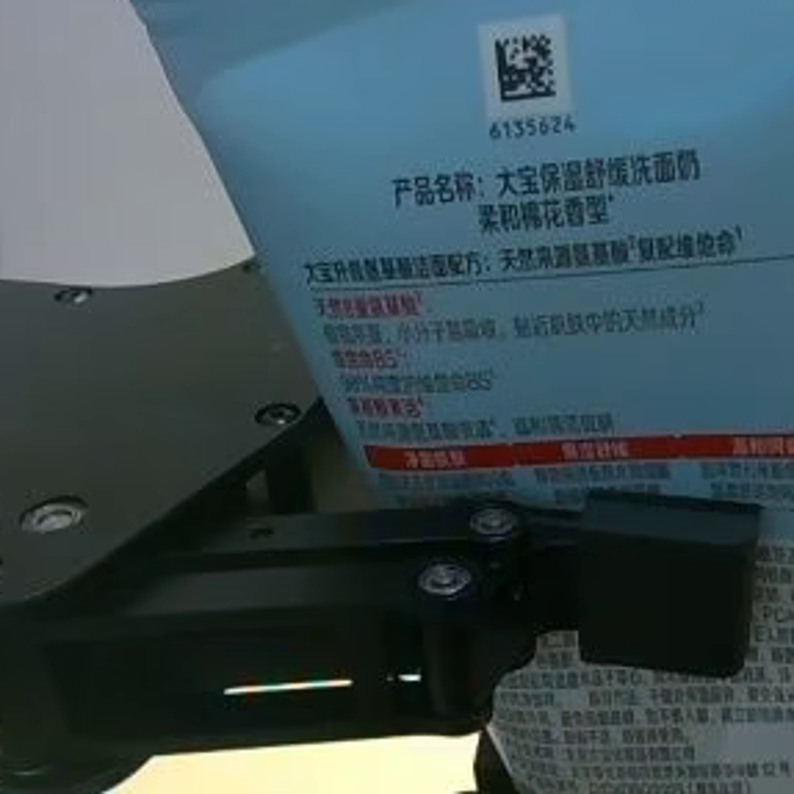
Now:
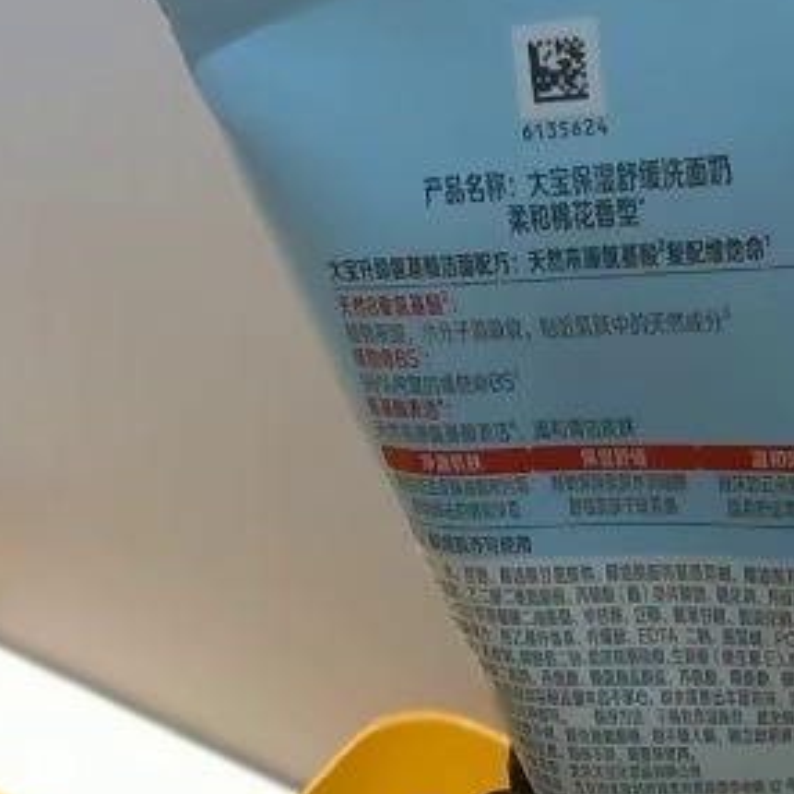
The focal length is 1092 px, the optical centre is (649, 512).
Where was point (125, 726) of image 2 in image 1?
out of view
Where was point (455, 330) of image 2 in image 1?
moved
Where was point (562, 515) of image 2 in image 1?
moved
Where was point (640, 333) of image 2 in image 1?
moved
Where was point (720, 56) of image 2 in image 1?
moved
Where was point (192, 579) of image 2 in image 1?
out of view
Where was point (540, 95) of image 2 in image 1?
moved
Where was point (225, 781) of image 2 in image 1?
out of view
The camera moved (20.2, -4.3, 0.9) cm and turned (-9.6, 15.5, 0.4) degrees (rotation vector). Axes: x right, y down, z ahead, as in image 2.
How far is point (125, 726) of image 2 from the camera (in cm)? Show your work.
In image 1: out of view, so can't triangulate
Depth ≈ 47.9 cm
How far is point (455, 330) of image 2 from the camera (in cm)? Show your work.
In image 1: it moved, so can't triangulate
Depth ≈ 10.1 cm
